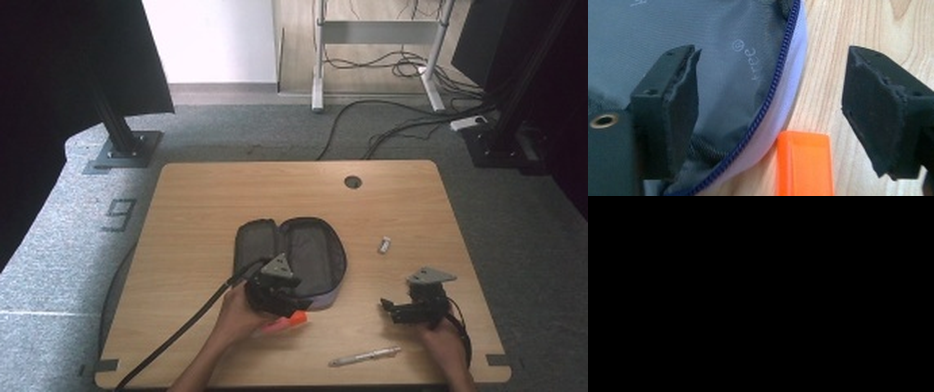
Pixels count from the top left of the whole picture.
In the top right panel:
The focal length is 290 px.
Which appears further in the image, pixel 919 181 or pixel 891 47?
pixel 891 47

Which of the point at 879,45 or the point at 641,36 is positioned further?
the point at 879,45

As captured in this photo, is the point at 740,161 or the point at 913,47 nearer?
the point at 740,161

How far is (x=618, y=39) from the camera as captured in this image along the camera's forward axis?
0.460ft

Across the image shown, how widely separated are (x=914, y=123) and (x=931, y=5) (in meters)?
0.165

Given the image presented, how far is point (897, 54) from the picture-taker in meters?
0.180

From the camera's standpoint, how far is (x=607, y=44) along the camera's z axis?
0.454 ft

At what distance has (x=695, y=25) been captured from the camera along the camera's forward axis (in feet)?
0.493

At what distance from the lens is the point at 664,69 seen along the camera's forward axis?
3.32 inches

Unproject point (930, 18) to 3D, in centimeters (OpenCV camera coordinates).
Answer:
(11.5, -5.4, 19.7)

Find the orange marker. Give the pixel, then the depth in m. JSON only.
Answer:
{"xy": [805, 181], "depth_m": 0.126}

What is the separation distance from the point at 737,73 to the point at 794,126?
1.53 inches

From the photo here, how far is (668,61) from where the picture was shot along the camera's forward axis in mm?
89

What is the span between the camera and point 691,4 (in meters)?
0.153

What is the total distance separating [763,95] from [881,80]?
0.067 meters

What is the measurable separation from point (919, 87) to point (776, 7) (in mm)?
96

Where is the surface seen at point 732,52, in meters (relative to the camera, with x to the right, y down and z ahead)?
(-0.015, -0.024, 0.147)

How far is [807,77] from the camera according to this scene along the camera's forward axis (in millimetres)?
162
